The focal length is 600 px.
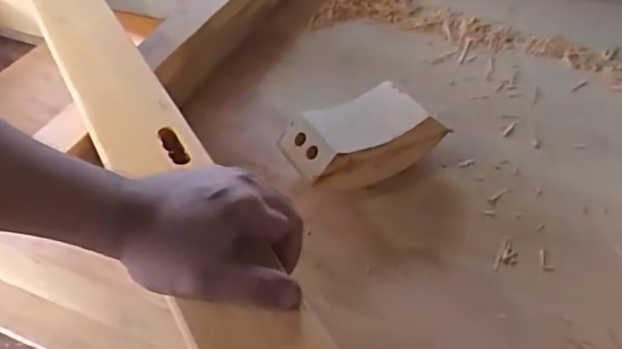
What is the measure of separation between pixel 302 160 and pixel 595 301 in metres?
0.29

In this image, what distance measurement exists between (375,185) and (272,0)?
36.9cm

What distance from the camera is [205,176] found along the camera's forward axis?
412mm

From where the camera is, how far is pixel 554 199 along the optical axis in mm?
598

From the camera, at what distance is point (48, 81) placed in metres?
0.79

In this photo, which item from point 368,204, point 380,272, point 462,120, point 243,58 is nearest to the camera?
point 380,272

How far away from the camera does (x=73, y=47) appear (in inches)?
24.45

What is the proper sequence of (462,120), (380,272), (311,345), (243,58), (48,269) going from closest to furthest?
(311,345) < (48,269) < (380,272) < (462,120) < (243,58)

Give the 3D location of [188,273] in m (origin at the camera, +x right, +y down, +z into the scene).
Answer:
(-0.075, 0.061, 0.372)

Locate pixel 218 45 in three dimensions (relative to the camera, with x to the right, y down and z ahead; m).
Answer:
(-0.120, -0.167, 0.781)

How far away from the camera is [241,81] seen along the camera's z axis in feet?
2.47

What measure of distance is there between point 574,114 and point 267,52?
1.264 ft

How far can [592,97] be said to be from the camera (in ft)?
2.33

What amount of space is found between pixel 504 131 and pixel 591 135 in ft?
0.30

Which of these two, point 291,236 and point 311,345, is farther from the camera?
point 291,236

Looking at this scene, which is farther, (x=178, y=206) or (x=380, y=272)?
(x=380, y=272)

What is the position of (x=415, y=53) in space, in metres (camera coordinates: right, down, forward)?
(0.136, -0.157, 0.787)

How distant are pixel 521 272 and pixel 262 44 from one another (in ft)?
1.49

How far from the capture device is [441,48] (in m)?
0.79

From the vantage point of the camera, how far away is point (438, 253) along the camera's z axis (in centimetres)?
55.9

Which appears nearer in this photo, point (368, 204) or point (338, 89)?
point (368, 204)

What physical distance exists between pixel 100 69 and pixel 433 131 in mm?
335

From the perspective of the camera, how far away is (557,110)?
27.38 inches
